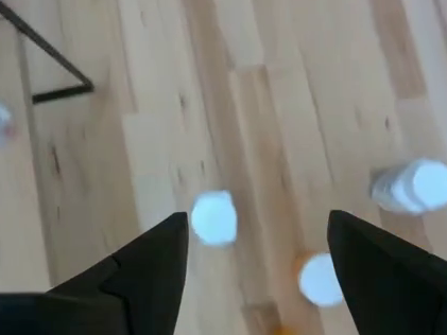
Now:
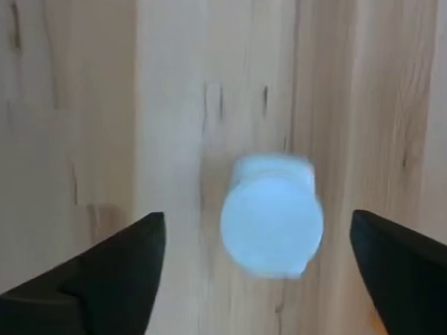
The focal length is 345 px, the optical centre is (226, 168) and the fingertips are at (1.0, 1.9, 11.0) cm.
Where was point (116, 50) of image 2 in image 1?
[116, 162]
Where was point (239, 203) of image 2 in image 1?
[198, 211]
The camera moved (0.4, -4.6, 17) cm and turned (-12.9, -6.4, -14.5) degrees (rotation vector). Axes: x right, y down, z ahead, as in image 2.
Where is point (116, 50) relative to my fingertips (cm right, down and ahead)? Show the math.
Same point in image 1: (116, 162)
Lens distortion: small
With the camera's turn undone = (116, 162) rotated by (12.9, 6.4, 14.5) degrees = (168, 61)
Parallax in x = 168 - 116 = 52 px
Pixels from centre = 168 - 226 = -58 px
Depth = (focal length * move right - pixels from centre * move ahead) / parallax = (345 * 0.4 - (-58) * 17) / 52 = (138 - (-986)) / 52 = 1124 / 52 = 21.6 cm
Right of the camera = (x - centre x) * depth / focal length = (116 - 226) * 21.6 / 345 = -6.9 cm
Down from the camera = (y - centre y) * depth / focal length = (50 - 168) * 21.6 / 345 = -7.4 cm
Offset = (right, down, depth) - fingertips = (-6.9, -7.4, 21.6) - (1.0, 1.9, 11.0) = (-7.9, -9.3, 10.6) cm
Between the fingers? no
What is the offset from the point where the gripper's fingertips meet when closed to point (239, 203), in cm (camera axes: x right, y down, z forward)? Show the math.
Same point in image 1: (198, 211)
Lens distortion: small
With the camera's turn undone = (198, 211) rotated by (12.9, 6.4, 14.5) degrees = (236, 130)
Parallax in y = 130 - 203 = -73 px
Pixels from centre = 130 - 168 = -38 px
Depth = (focal length * move down - pixels from centre * move ahead) / parallax = (345 * (-4.6) - (-38) * 17) / (-73) = (-1587 - (-646)) / (-73) = -941 / (-73) = 12.9 cm
Right of the camera = (x - centre x) * depth / focal length = (239 - 226) * 12.9 / 345 = 0.5 cm
Down from the camera = (y - centre y) * depth / focal length = (203 - 168) * 12.9 / 345 = 1.3 cm
Offset = (right, down, depth) - fingertips = (0.5, 1.3, 12.9) - (1.0, 1.9, 11.0) = (-0.5, -0.6, 1.9) cm
Between the fingers? no
